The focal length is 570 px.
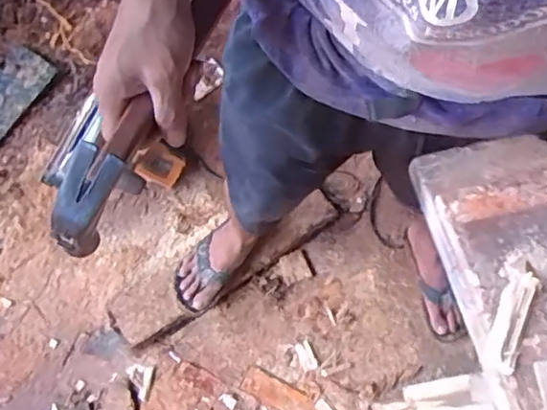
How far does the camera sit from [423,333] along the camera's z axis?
4.094 feet

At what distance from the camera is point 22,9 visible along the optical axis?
1.286 metres

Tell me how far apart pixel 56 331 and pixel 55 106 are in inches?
19.48

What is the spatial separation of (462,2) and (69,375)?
3.685 ft

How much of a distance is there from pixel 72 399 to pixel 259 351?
390mm

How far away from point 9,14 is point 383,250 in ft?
3.297

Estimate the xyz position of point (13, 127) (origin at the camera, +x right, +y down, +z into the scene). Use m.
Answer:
(-0.579, -0.172, 1.250)

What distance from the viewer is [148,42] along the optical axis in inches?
15.25

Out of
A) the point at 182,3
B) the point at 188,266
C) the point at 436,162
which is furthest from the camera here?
the point at 188,266

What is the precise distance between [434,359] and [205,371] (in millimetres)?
482

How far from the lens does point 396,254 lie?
49.67 inches

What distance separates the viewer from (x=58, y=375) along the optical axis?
46.10 inches

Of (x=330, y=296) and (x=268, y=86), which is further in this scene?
(x=330, y=296)

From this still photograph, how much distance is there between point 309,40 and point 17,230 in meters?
0.964

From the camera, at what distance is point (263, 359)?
3.864ft

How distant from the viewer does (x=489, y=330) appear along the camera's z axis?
16.82 inches

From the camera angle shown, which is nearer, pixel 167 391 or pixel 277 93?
pixel 277 93

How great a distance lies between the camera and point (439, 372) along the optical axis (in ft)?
3.974

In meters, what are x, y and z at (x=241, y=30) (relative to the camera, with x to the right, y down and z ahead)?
(-0.031, -0.169, 0.545)

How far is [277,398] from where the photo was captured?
114.7 cm

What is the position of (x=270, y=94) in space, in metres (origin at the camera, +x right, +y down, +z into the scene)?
(-0.003, -0.105, 0.537)

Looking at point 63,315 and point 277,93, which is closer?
point 277,93

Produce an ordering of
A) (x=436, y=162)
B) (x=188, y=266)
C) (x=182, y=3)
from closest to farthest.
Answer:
1. (x=182, y=3)
2. (x=436, y=162)
3. (x=188, y=266)
